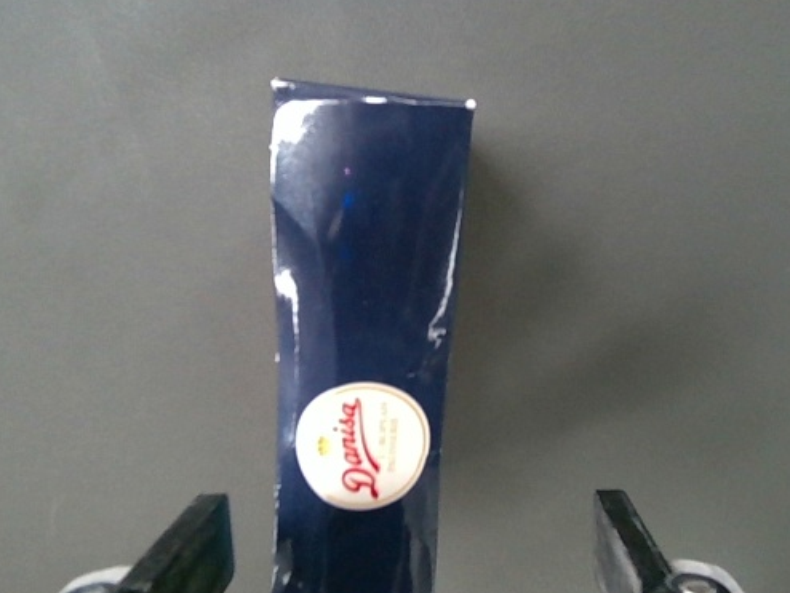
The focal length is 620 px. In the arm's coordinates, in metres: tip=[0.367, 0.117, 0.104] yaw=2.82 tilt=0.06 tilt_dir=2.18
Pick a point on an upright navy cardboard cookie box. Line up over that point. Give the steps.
Upright navy cardboard cookie box: at (360, 381)
Going straight down, the gripper lands at: (406, 491)
Gap right in the image: about -0.008 m
Gap up in the image: about 0.040 m
Image right, in the arm's axes = (cos(yaw), sin(yaw)) = (cos(2.82), sin(2.82)) = (-0.949, 0.316)
Image up, in the arm's axes = (-sin(yaw), cos(yaw)) = (-0.316, -0.949)
Move = gap right * image right + gap up * image up = -0.008 * (-0.949, 0.316) + 0.040 * (-0.316, -0.949) = (-0.005, -0.040) m
Goal = tip + move = (0.367, 0.117) + (-0.005, -0.040) = (0.362, 0.077) m
Length of the move = sqrt((-0.005)^2 + (-0.040)^2) = 0.040 m
Lined up before moving (within 0.02 m)? 0.040 >= 0.02, so no
